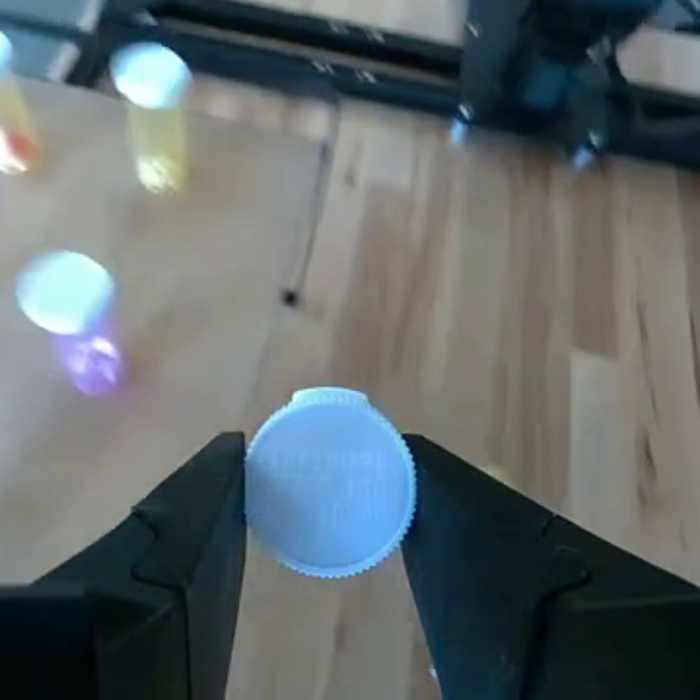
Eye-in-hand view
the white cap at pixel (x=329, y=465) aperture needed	2.6 cm
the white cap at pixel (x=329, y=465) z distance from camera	9.3 cm
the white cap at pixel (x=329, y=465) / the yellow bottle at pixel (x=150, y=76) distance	21.1 cm
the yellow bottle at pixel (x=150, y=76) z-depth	25.1 cm
